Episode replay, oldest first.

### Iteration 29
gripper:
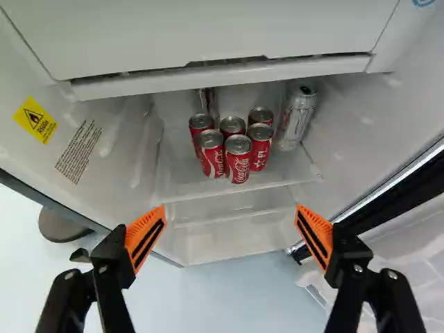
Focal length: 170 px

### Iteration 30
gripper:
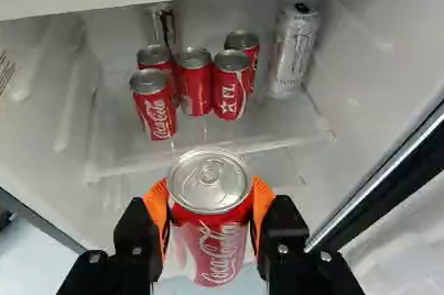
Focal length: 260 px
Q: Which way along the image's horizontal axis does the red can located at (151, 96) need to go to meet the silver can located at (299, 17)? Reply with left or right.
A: right
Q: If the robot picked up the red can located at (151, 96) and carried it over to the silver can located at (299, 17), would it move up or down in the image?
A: up
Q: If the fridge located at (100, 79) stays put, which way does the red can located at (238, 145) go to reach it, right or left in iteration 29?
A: left
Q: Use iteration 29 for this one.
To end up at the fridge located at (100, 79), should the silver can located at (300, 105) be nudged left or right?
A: left
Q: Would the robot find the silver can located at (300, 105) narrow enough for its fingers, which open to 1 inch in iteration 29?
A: nope
